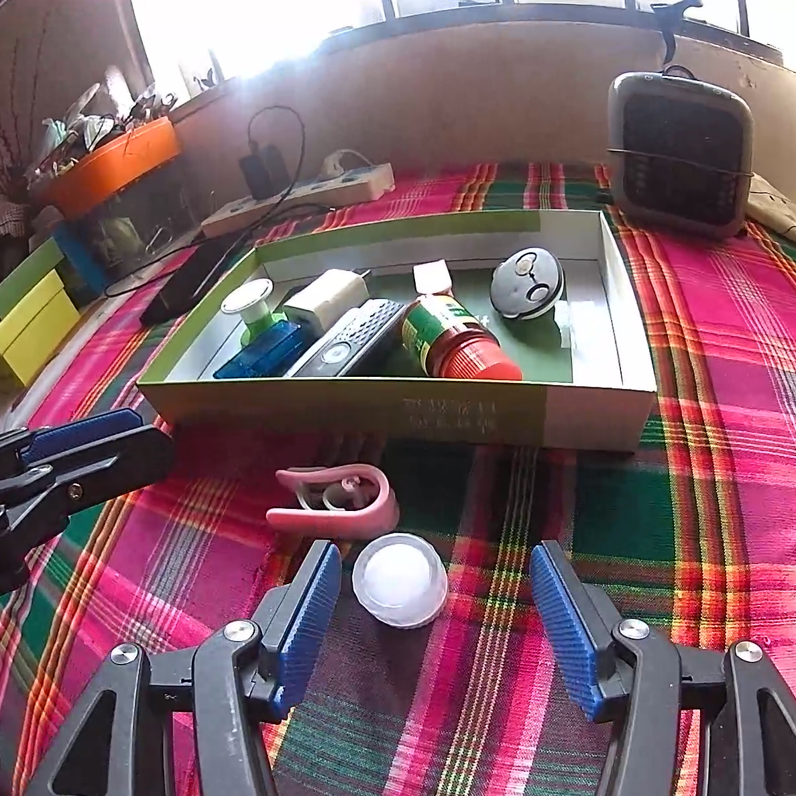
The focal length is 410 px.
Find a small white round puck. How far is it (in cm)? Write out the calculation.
Pixel: (399, 575)
Opposite edges: (367, 545), (437, 615)
Size in pixels = √((437 − 367)² + (615 − 545)²) = 99 px
Actual size ≈ 3.0 cm
Distance = focal length × actual size / size in pixels = 410 × 3.0 / 99 = 12.4 cm
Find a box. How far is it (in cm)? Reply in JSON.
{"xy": [589, 396], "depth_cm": 12.7}
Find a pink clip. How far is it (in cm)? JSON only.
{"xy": [361, 487], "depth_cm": 14.4}
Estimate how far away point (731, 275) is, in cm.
21.4
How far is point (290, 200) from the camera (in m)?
0.392
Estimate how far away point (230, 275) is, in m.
0.241
